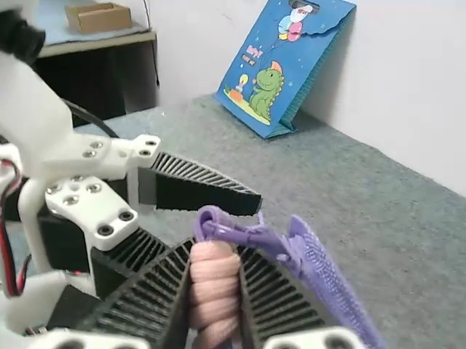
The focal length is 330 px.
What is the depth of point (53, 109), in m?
0.15
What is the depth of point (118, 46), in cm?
133.2
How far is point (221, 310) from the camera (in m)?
0.10
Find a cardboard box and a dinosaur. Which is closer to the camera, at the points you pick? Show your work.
Cardboard box: at (98, 16), depth ≈ 110.5 cm
Dinosaur: at (267, 89), depth ≈ 61.9 cm
Depths: 61.9 < 110.5
Closer: dinosaur
